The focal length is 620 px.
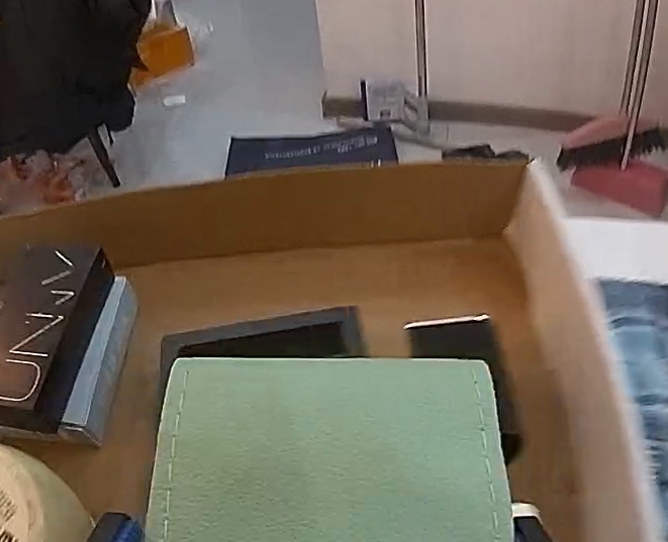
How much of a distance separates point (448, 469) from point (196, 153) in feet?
5.354

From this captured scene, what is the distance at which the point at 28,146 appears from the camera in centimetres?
125.6

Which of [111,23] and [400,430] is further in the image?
[111,23]

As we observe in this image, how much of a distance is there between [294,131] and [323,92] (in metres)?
0.139

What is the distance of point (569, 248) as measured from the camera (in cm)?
18.9

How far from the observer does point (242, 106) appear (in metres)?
1.815

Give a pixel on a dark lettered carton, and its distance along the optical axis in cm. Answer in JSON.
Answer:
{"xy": [44, 345], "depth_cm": 18.4}

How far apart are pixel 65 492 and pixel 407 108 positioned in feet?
4.993

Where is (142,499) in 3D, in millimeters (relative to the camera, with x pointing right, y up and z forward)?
(-62, -73, 185)

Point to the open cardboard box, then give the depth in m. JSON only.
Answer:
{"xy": [580, 375], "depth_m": 0.180}

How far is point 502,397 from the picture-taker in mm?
171

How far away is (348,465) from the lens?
113 millimetres

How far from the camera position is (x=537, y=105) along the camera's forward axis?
1.535 m

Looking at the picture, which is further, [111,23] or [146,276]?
[111,23]

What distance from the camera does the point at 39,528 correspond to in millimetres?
133

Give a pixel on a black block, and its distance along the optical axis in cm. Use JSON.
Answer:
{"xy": [454, 340], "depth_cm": 18.4}

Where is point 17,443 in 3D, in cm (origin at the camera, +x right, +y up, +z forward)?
(-11.6, -6.0, 20.0)

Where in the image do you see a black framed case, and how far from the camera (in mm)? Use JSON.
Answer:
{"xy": [262, 330], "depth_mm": 206}

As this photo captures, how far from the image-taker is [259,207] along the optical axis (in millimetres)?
234

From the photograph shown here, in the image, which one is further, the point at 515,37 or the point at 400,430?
the point at 515,37

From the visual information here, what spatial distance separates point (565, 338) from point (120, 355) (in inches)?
6.17
